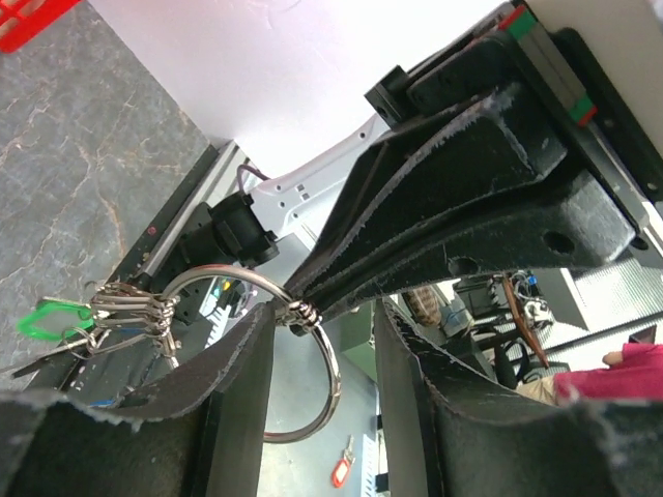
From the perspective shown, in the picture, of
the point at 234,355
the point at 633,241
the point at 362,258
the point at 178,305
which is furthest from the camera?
the point at 178,305

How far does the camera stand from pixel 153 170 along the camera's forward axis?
61.0 cm

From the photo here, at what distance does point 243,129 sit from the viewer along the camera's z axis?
80.4 centimetres

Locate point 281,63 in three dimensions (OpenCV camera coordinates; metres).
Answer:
(-0.082, -0.302, 0.729)

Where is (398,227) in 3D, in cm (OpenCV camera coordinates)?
(2.1, -0.7, 14.1)

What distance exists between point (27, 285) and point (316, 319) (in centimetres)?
35.7

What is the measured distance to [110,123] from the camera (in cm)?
57.5

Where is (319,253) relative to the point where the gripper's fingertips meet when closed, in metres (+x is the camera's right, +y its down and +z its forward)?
(-0.002, -0.017, 0.031)

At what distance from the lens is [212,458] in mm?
65

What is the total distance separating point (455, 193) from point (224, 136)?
752 millimetres

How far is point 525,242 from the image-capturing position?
0.380ft

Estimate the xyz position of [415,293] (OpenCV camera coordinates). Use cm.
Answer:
(33.7, 18.1, 179.2)

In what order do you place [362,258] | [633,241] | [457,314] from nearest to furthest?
[633,241]
[362,258]
[457,314]

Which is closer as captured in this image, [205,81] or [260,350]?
[260,350]

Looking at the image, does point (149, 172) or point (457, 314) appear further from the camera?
point (457, 314)

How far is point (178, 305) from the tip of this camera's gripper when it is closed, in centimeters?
43.0

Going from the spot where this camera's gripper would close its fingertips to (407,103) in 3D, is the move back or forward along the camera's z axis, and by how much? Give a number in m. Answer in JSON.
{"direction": "forward", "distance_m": 0.025}

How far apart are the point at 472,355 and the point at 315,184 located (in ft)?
9.872

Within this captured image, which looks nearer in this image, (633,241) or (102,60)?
(633,241)

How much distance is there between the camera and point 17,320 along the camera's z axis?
1.245 feet

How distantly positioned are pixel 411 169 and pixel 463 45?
3.6cm

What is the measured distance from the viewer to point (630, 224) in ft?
0.346

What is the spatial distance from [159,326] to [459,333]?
4047mm

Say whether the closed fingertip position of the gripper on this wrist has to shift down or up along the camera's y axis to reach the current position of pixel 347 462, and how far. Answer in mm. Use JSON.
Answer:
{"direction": "down", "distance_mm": 312}

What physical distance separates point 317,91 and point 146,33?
0.285 metres

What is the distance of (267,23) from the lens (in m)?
0.694

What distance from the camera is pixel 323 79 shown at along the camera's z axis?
74.1cm
